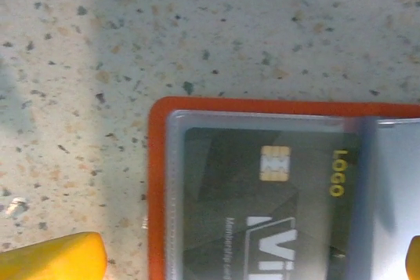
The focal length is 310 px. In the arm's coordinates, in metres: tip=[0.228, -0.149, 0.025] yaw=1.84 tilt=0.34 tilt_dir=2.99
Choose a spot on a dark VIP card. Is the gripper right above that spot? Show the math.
Dark VIP card: pixel (267, 265)
Where the gripper would land: (249, 231)
Error right in the picture ≈ 0.005 m
Error up in the picture ≈ -0.014 m
Picture right, in the arm's axes = (cos(yaw), sin(yaw)) = (cos(1.84), sin(1.84)) = (-0.266, 0.964)
Picture up, in the arm's axes = (-sin(yaw), cos(yaw)) = (-0.964, -0.266)
Move = error right × picture right + error up × picture up = 0.005 × (-0.266, 0.964) + (-0.014) × (-0.964, -0.266) = (0.012, 0.009) m
Goal = tip + move = (0.228, -0.149) + (0.012, 0.009) = (0.240, -0.140) m
Length of the move = √(0.012² + 0.009²) = 0.015 m
Lined up (within 0.02 m)? 0.015 < 0.02, so yes
